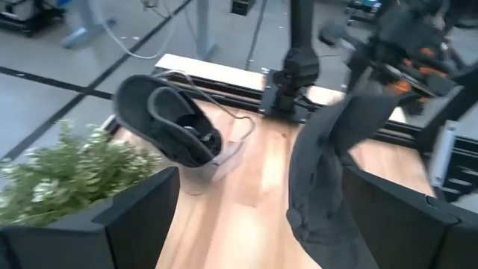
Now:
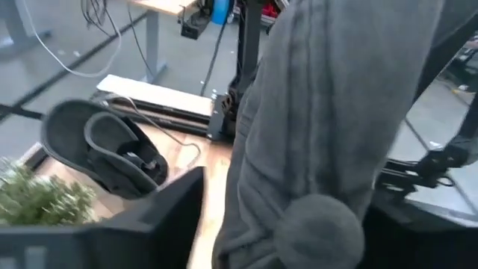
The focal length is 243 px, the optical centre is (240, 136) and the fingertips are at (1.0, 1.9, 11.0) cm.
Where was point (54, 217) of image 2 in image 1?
[128, 177]
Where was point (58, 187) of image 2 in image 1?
[130, 151]
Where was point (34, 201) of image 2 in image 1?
[113, 161]
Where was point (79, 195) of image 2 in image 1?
[148, 159]
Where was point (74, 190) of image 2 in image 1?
[143, 155]
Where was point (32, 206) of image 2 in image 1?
[112, 165]
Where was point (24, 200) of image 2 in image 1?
[106, 160]
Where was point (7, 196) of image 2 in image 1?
[94, 156]
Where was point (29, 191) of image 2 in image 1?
[109, 153]
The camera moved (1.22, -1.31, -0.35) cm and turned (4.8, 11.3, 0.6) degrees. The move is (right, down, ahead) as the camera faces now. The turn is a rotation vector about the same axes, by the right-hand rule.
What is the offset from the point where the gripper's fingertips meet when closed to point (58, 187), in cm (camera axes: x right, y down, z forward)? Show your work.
Same point in image 1: (130, 151)
Lens distortion: small
Without the rotation = (130, 151) rotated by (-4.8, -11.3, -0.6) degrees = (64, 176)
Parallax in y = 176 − 187 = -11 px
Pixels from centre = 176 − 136 = 40 px
Depth = (focal length × move down − pixels from centre × move ahead) ÷ parallax = (243 × (-1.31) − 40 × (-0.35)) ÷ (-11) = (-318.33 − (-14)) ÷ (-11) = -304.33 ÷ (-11) = 27.7 cm
Right of the camera ≈ -21.1 cm
Down from the camera ≈ 5.8 cm
From the fingertips = (right, down, depth) − fingertips = (-21.1, 5.8, 27.7) − (1.0, 1.9, 11.0) = (-22.1, 3.9, 16.7) cm
Between the fingers? no
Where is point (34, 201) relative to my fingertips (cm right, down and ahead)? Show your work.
Same point in image 1: (113, 161)
Lens distortion: small
Without the rotation = (113, 161) rotated by (-4.8, -11.3, -0.6) degrees = (42, 189)
Parallax in y = 189 − 201 = -12 px
Pixels from centre = 189 − 136 = 53 px
Depth = (focal length × move down − pixels from centre × move ahead) ÷ parallax = (243 × (-1.31) − 53 × (-0.35)) ÷ (-12) = (-318.33 − (-18.55)) ÷ (-12) = -299.78 ÷ (-12) = 25.0 cm
Right of the camera ≈ -21.6 cm
Down from the camera ≈ 6.8 cm
From the fingertips = (right, down, depth) − fingertips = (-21.6, 6.8, 25.0) − (1.0, 1.9, 11.0) = (-22.6, 4.9, 14.0) cm
Between the fingers? no
